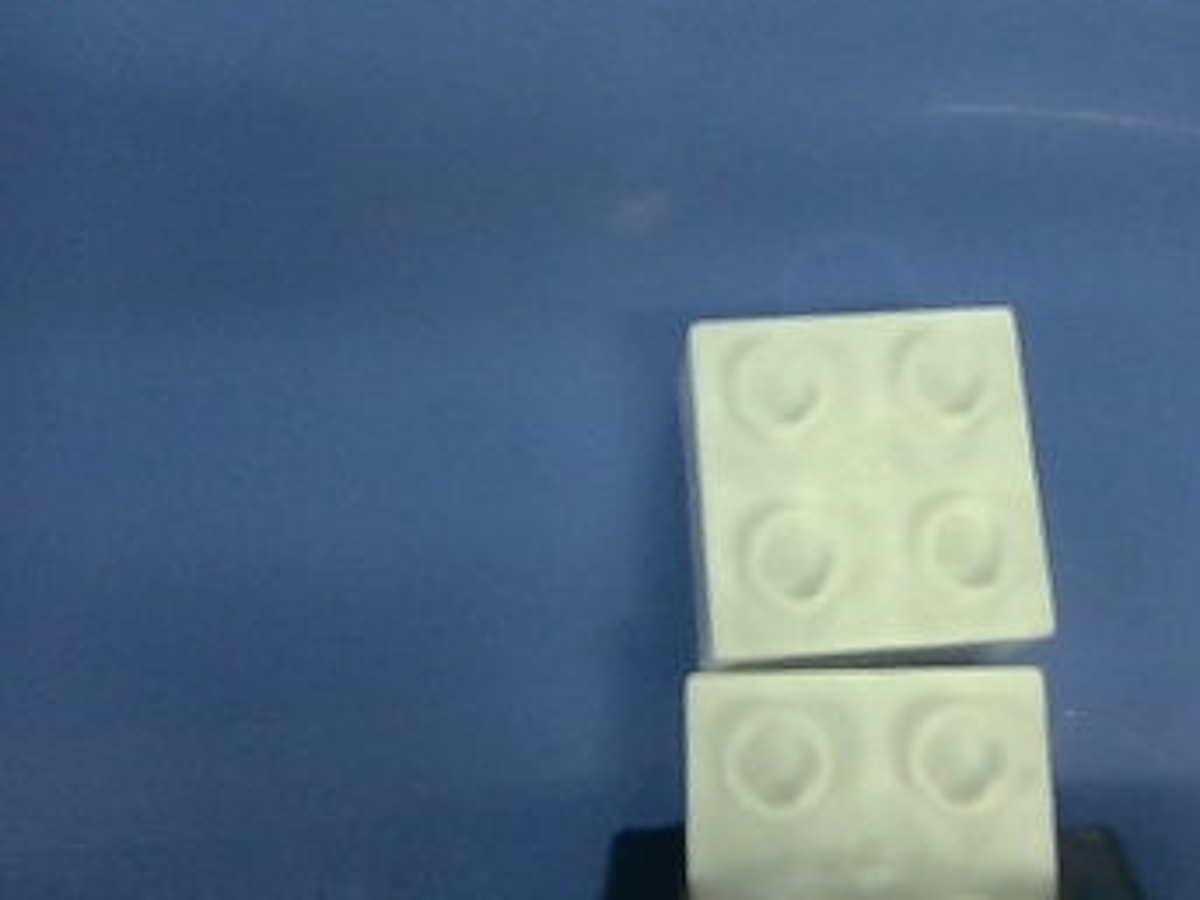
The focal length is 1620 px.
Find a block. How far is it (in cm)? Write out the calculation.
Location: (872, 810)
Edge pixels: (691, 866), (1055, 858)
Span in pixels = √((1055 − 691)² + (866 − 858)²) = 364 px
Physical span ≈ 3.2 cm
Depth = focal length × physical span ÷ span in pixels = 1620 × 3.2 ÷ 364 = 14.2 cm
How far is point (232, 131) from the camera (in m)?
0.175
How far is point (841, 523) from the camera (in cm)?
14.9
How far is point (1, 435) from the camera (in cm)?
16.2
